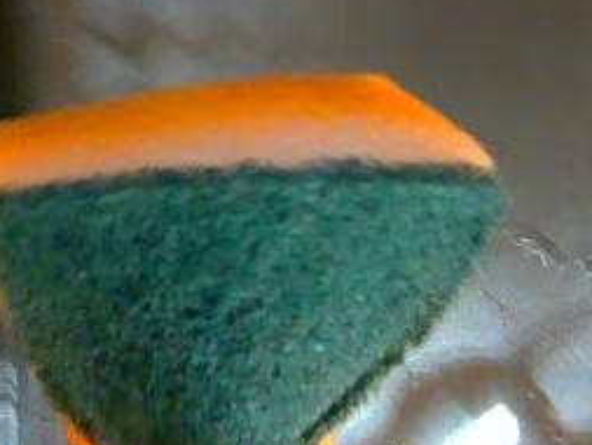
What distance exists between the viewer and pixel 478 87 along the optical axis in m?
0.21

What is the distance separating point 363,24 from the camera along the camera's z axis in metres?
0.20

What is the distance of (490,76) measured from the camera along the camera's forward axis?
0.21 m

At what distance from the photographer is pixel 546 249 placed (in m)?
0.23

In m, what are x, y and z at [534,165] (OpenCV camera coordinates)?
(0.066, -0.016, 0.222)

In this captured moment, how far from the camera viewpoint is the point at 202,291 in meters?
0.07

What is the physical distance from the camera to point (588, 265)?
23.7 centimetres

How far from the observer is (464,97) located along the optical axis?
0.21 meters

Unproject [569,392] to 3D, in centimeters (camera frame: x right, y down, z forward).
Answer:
(8.7, 5.5, 25.1)

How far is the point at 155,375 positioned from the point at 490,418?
0.19 metres

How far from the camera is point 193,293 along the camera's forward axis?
0.237 feet

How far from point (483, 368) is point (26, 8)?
0.17 meters

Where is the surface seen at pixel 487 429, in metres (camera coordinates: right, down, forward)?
(0.060, 0.066, 0.246)

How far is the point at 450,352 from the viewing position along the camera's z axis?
0.23 metres

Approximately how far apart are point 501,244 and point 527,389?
2.05 inches
